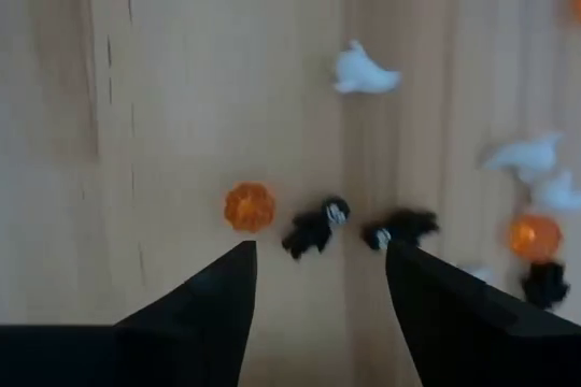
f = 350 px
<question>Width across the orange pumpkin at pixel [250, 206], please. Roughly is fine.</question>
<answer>22 mm</answer>
